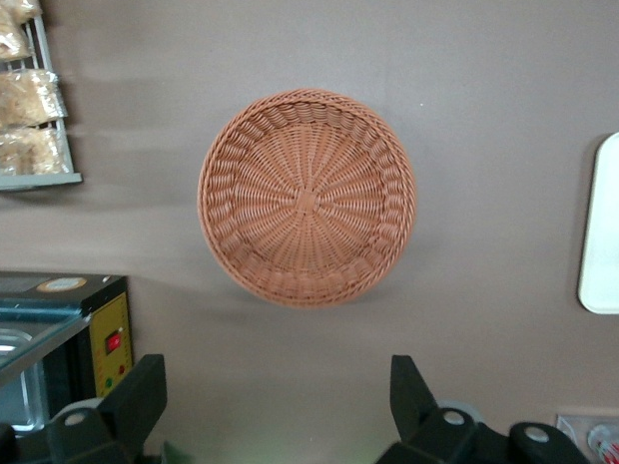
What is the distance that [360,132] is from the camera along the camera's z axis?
0.523 meters

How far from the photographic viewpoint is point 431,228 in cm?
57.1

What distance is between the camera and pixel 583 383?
60.4cm

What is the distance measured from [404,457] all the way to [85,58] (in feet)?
2.136

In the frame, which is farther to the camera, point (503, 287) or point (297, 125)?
point (503, 287)

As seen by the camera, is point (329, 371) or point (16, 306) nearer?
point (16, 306)

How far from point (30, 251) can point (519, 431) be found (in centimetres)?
71.5

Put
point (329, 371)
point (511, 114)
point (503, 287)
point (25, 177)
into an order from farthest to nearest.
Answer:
point (329, 371), point (503, 287), point (511, 114), point (25, 177)

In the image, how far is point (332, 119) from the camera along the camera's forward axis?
0.525m

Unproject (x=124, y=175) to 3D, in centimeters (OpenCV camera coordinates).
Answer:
(-27.8, -8.5, 58.0)

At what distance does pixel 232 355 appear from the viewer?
625 mm

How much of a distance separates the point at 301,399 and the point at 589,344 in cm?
46.1

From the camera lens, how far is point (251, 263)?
56.6 cm

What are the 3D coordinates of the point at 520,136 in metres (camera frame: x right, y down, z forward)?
(0.296, -0.134, 0.541)

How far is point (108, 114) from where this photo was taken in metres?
0.565

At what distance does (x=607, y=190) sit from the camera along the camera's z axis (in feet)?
1.791

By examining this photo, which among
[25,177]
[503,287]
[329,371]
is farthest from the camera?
[329,371]

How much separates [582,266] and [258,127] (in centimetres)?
51.3

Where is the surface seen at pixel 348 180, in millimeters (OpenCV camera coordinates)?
(56, -73, 550)

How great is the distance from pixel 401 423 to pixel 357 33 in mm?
523

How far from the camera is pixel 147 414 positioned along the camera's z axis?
132 millimetres

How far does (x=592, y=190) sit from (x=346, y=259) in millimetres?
363
